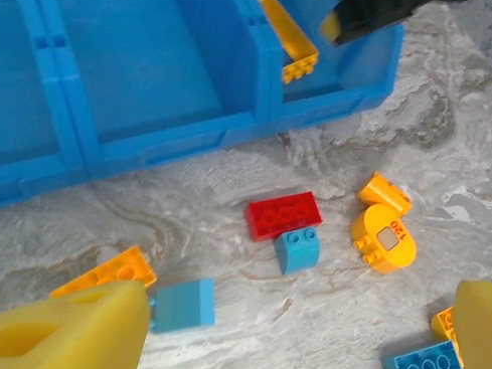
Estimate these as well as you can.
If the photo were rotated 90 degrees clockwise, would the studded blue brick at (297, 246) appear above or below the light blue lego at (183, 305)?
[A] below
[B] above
[A] below

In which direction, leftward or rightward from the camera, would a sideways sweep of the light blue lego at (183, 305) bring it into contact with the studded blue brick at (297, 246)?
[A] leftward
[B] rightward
[B] rightward

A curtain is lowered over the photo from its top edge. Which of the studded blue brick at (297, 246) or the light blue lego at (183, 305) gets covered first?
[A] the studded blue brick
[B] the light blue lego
[A] the studded blue brick

